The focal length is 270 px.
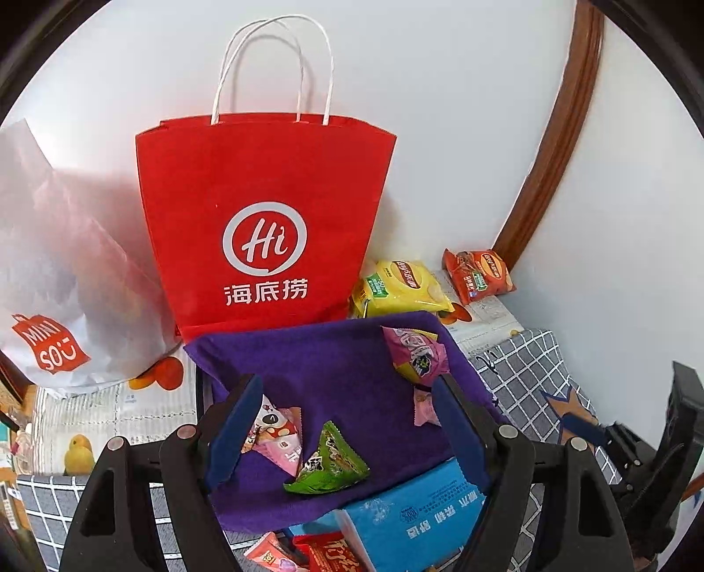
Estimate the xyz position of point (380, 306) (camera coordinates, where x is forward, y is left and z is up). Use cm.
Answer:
(39.4, -4.9, -0.1)

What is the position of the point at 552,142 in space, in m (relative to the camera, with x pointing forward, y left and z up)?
(0.380, -0.451, 0.358)

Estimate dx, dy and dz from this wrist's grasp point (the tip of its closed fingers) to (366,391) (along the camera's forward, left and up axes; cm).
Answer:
(19.1, -2.5, -7.1)

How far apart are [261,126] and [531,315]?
0.697 meters

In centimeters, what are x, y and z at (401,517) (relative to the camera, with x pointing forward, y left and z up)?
(17.0, -4.5, -17.5)

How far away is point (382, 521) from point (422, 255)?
47.2 cm

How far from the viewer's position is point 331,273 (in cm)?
30.9

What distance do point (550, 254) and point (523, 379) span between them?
33.3cm

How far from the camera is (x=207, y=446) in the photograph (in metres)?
0.063

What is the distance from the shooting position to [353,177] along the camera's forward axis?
0.760ft

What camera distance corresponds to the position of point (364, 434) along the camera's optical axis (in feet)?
0.913

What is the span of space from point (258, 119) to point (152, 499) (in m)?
0.415

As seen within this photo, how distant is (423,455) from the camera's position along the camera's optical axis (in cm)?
26.4

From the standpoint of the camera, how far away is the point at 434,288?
459 mm

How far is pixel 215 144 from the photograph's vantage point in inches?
6.53

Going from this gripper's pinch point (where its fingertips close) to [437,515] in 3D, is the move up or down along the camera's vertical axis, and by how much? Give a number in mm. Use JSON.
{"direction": "down", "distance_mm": 147}

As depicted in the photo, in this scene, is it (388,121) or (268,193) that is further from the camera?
(388,121)

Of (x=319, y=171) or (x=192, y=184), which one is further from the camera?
(x=319, y=171)

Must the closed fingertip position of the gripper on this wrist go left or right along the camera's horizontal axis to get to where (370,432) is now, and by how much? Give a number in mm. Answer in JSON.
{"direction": "right", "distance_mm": 27}

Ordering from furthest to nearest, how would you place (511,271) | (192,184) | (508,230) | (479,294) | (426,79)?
(511,271)
(508,230)
(479,294)
(426,79)
(192,184)

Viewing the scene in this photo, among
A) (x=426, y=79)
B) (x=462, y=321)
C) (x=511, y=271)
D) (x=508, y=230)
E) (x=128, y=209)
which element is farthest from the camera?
(x=511, y=271)

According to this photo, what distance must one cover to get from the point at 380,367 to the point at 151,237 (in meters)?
0.308

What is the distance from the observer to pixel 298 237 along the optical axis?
0.263m

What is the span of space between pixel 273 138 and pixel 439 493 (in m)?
0.333

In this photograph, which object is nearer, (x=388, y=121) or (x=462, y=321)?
(x=388, y=121)

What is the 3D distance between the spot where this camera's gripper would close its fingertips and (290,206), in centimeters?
17.1

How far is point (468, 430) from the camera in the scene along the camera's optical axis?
0.244 ft
